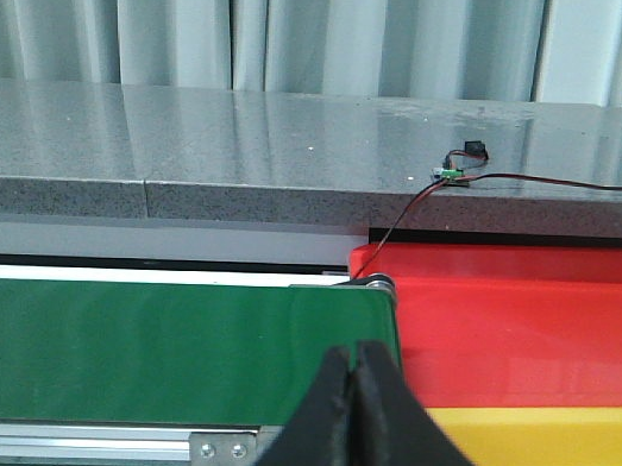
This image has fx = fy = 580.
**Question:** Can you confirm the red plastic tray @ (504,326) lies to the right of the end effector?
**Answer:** Yes.

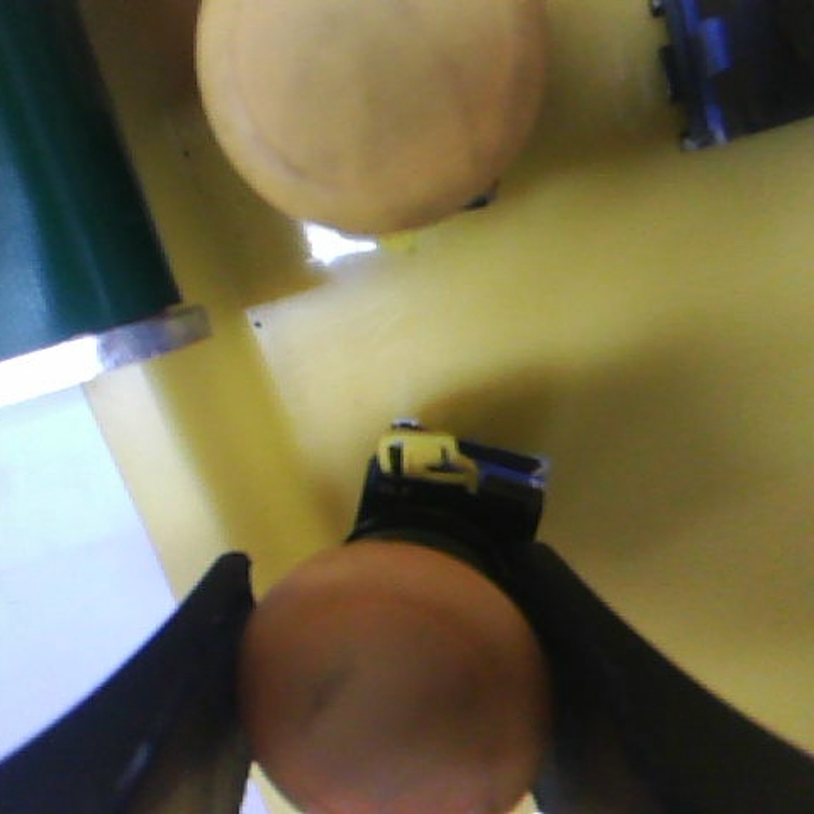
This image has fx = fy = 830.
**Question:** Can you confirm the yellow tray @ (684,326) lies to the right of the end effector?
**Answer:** Yes.

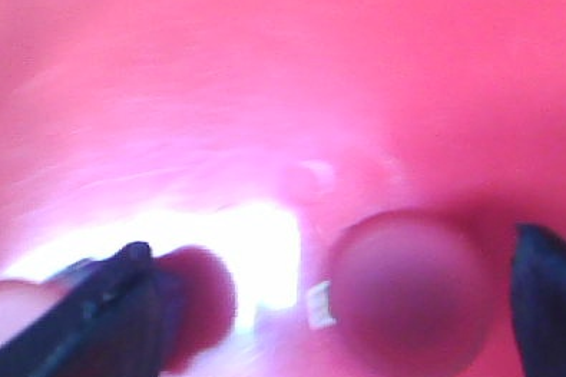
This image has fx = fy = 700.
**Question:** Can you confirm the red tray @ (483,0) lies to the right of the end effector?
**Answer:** Yes.

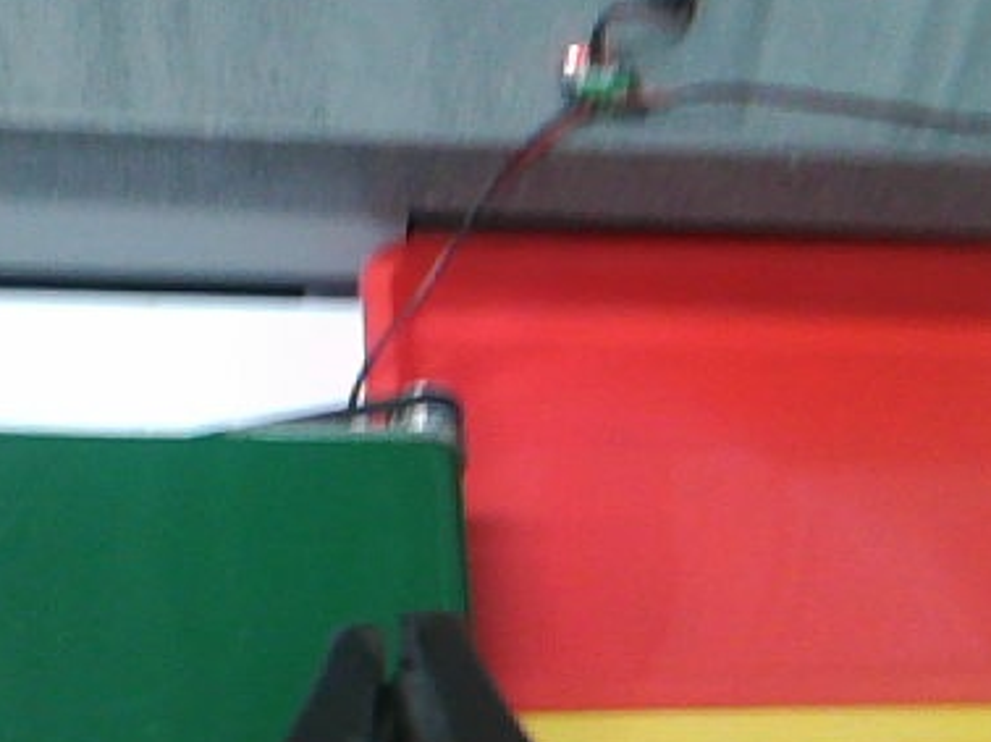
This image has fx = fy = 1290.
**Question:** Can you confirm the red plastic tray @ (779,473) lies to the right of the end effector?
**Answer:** Yes.

